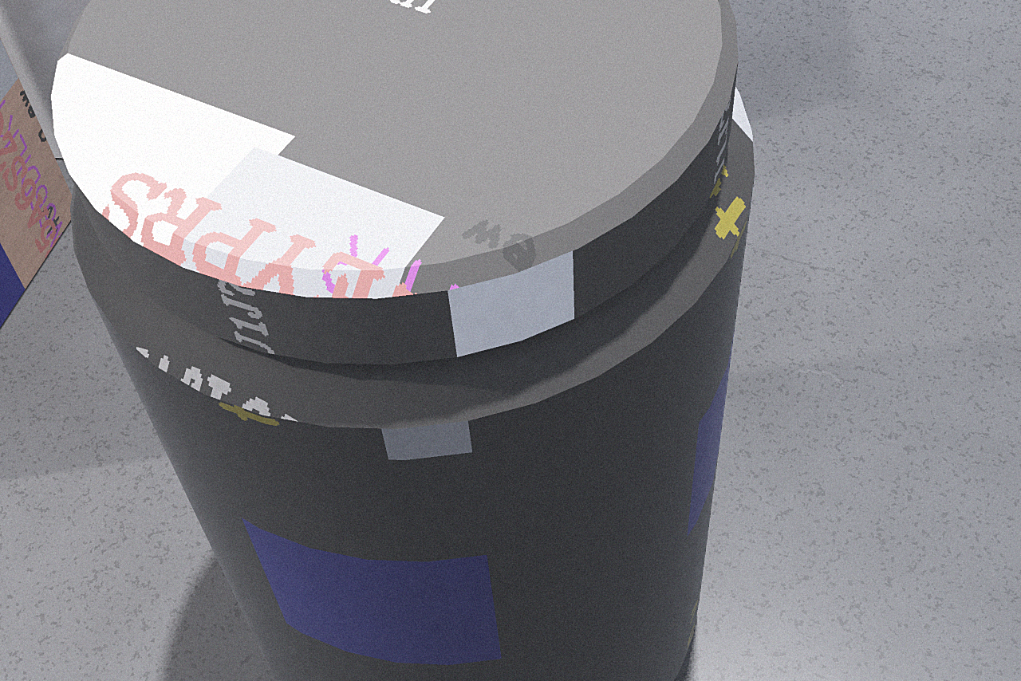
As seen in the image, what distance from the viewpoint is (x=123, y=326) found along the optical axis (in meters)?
0.152

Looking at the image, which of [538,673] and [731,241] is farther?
[538,673]

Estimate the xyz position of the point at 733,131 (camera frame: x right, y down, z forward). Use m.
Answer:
(0.029, -0.027, 0.164)

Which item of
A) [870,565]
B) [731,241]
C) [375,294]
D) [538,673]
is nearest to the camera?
[375,294]

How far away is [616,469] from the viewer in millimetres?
162

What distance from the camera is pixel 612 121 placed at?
0.141m

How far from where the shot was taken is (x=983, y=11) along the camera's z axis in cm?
37.3

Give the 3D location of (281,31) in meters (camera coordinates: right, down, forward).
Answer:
(-0.028, -0.037, 0.154)

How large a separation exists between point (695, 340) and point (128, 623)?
159 mm

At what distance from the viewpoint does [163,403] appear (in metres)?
0.158

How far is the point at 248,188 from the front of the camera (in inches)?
5.41

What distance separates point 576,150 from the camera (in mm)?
138

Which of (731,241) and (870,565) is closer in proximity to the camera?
(731,241)

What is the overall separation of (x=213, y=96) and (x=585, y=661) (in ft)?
0.345

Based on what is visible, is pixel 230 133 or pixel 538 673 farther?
pixel 538 673

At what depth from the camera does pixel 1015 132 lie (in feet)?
1.117

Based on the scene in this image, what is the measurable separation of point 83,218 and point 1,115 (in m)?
0.160

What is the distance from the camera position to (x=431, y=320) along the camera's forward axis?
0.436 feet

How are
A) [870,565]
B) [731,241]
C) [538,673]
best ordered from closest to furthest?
[731,241]
[538,673]
[870,565]

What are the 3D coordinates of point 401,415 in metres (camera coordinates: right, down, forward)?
(-0.012, 0.008, 0.141)

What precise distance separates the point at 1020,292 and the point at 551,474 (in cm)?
19.4

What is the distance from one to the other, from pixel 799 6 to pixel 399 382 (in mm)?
277

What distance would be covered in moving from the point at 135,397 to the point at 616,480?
17.1 centimetres
